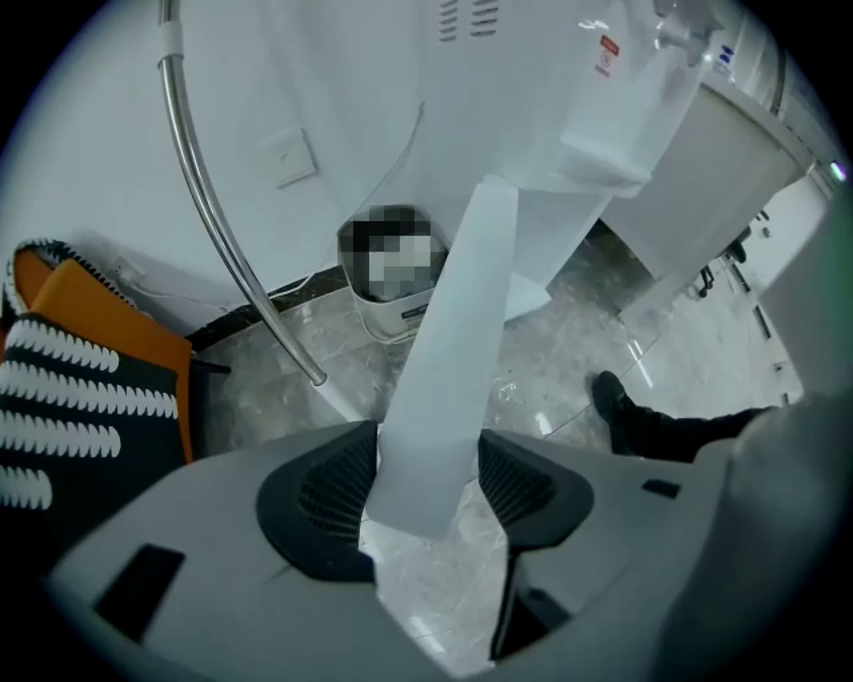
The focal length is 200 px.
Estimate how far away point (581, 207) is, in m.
0.295
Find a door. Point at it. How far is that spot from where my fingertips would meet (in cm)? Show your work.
Where the fingertips would meet: at (443, 428), depth ≈ 11.0 cm
Door: at (447, 348), depth ≈ 10.4 cm
Ahead = object depth − fingertip depth = 10.4 − 11.0 = -0.6 cm
Right of the fingertips ≈ 0.1 cm
Down from the fingertips ≈ -4.7 cm
Total distance = √(ahead² + right² + down²) = √((-0.6)² + 0.1² + (-4.7)²) = 4.7 cm
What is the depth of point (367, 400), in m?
0.459
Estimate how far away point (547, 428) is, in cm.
43.7
